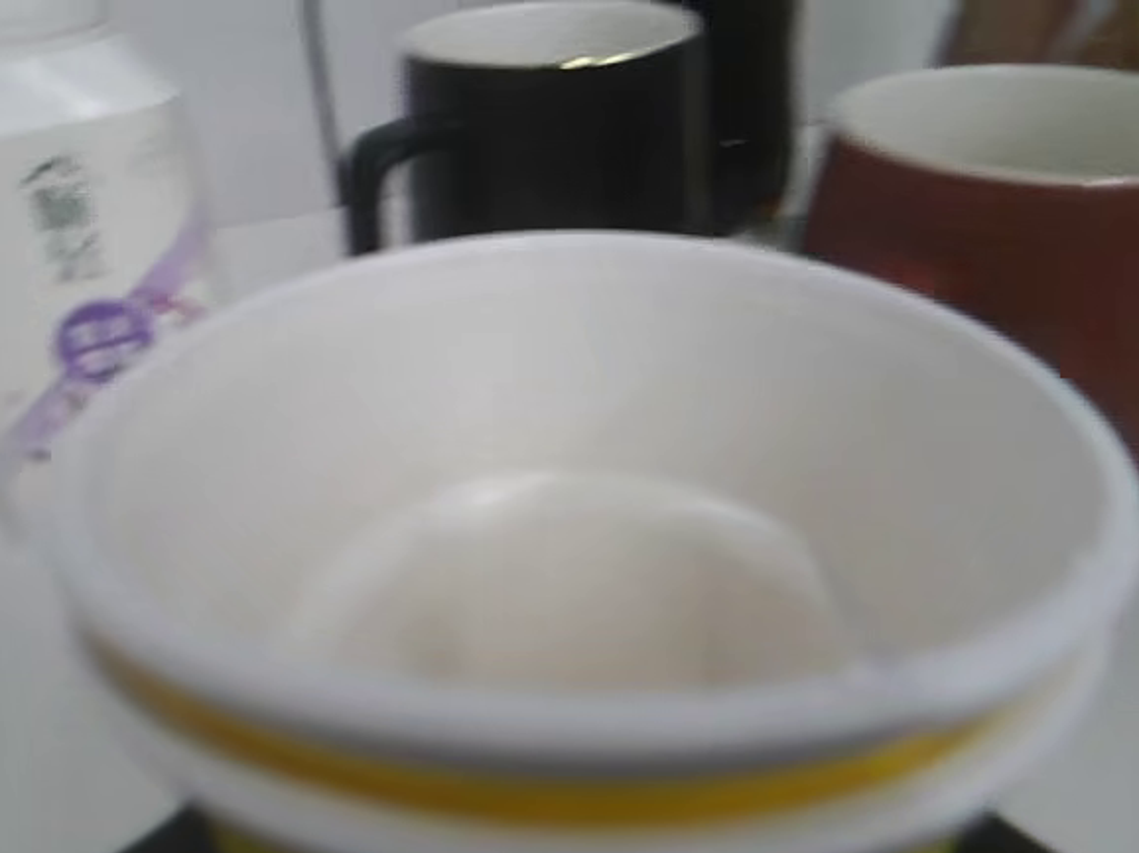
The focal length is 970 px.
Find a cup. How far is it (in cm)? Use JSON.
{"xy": [558, 117], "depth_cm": 23.7}
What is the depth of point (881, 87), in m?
0.209
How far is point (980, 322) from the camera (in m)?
0.168
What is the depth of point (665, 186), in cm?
26.0
